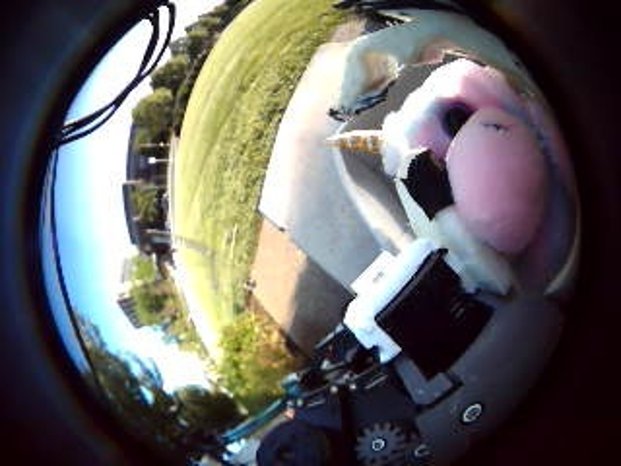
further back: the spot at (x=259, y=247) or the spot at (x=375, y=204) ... The spot at (x=259, y=247).
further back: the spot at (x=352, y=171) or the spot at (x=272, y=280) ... The spot at (x=272, y=280).
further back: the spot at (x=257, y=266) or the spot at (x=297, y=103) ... The spot at (x=257, y=266).
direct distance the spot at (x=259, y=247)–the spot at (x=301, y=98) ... 57.6 in.
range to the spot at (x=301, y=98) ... 12.4 in.
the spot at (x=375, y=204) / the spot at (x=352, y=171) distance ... 1.6 in.
